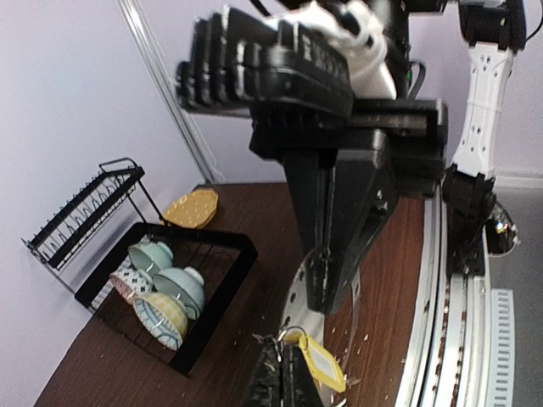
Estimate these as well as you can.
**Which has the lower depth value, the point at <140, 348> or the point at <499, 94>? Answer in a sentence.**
That's the point at <499, 94>.

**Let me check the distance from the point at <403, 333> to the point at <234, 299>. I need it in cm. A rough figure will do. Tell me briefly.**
Around 31cm.

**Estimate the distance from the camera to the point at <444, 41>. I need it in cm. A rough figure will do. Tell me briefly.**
41cm or so.

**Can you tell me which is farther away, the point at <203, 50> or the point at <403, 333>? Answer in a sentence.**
It would be the point at <403, 333>.

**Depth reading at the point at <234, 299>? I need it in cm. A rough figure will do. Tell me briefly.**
Somewhere near 52cm.

